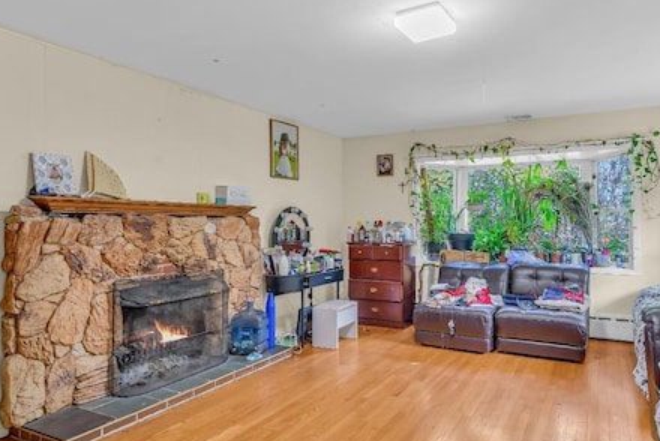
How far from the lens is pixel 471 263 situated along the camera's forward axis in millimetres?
4866

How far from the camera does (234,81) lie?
148 inches

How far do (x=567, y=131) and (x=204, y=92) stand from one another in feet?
12.5

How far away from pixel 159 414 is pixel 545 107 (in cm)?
434

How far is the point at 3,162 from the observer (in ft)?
9.36

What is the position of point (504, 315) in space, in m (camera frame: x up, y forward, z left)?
(-0.93, 3.98, -1.73)

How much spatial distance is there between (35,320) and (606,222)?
203 inches

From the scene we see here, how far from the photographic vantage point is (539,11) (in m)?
2.27

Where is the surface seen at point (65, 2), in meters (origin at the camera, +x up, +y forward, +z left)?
(1.18, 2.49, 1.40)

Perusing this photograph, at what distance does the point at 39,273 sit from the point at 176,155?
55.3 inches

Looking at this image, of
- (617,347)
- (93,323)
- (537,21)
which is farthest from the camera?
(617,347)

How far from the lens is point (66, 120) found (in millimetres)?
3146

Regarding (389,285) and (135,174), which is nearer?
(135,174)

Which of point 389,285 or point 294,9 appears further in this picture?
point 389,285

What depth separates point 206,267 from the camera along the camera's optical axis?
386 centimetres

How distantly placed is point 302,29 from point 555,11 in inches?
59.2

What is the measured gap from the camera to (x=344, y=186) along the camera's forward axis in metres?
6.02

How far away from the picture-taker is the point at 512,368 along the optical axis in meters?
3.57

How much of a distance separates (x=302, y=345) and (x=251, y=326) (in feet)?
2.12

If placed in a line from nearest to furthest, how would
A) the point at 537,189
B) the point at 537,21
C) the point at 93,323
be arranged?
the point at 537,21 → the point at 93,323 → the point at 537,189

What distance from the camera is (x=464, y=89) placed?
147 inches

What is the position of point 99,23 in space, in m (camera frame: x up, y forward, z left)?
(1.18, 2.72, 1.34)
